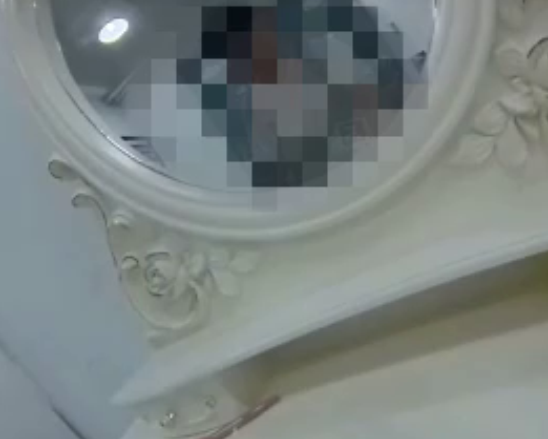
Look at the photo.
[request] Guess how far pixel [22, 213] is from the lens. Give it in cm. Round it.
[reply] 55 centimeters
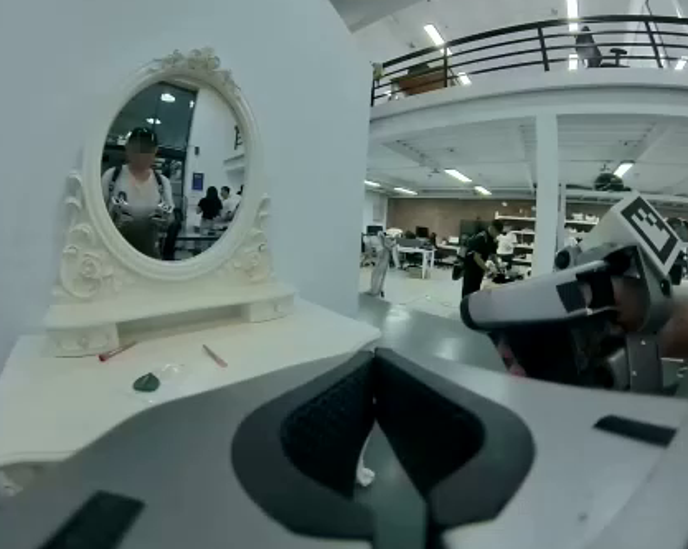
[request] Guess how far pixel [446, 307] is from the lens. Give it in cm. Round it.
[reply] 369 centimeters
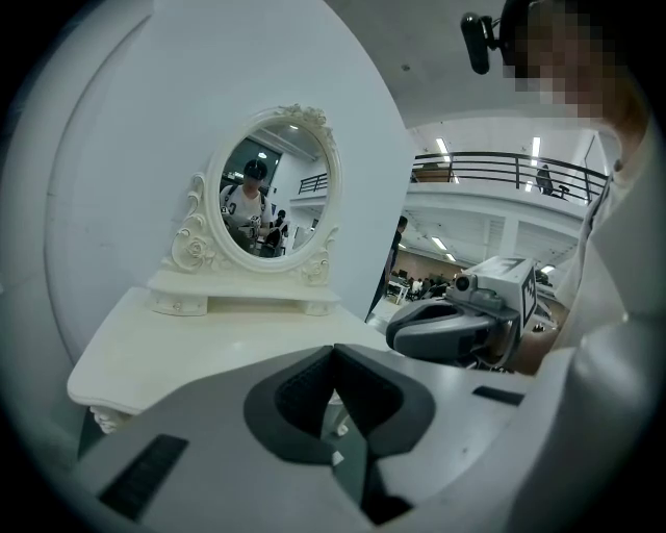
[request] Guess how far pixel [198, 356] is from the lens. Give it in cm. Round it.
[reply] 27 centimeters
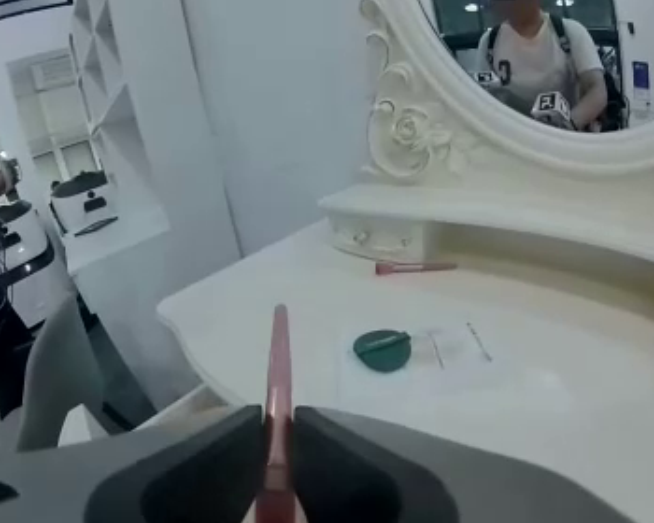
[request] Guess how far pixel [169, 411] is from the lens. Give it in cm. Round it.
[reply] 28 centimeters
